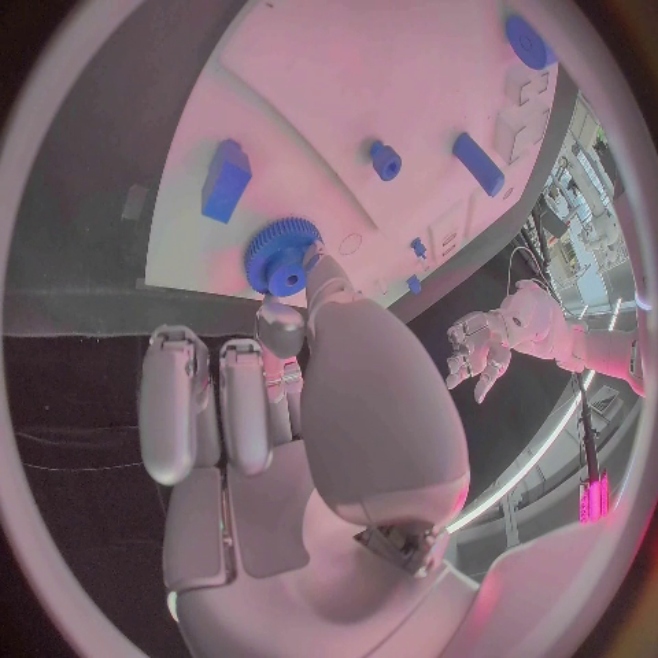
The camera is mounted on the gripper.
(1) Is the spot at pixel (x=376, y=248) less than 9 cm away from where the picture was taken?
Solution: No.
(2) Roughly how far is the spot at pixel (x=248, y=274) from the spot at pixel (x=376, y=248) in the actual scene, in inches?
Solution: 5.1
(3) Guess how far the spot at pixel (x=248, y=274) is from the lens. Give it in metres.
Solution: 0.117
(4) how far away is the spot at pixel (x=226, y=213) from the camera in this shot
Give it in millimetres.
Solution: 64
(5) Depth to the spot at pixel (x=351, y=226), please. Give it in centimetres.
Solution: 14.2
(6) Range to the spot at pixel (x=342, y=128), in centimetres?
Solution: 6.5
